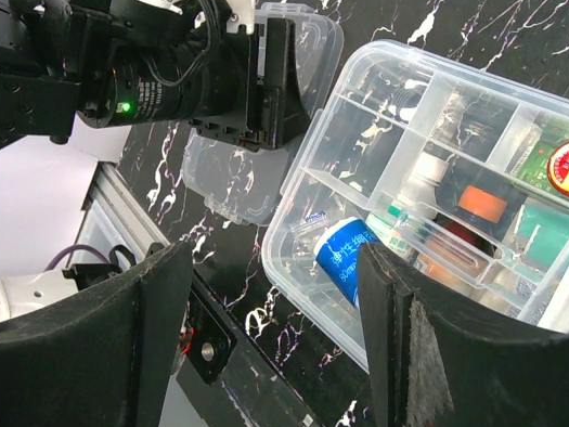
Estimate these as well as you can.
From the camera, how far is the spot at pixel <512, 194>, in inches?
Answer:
10.9 inches
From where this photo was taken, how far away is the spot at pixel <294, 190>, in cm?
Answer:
26.8 centimetres
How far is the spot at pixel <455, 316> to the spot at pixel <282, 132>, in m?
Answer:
0.278 metres
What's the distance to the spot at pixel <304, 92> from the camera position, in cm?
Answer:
43.3 centimetres
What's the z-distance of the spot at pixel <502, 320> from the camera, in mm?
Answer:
76 millimetres
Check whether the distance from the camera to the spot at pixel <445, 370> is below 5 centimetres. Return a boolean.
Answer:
False
